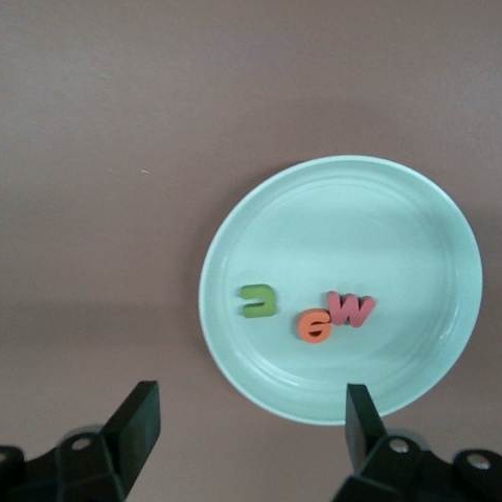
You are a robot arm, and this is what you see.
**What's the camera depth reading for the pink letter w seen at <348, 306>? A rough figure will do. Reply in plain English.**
Seen from the camera, the pink letter w seen at <348, 306> lies at a depth of 30 cm.

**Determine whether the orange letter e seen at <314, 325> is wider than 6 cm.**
No.

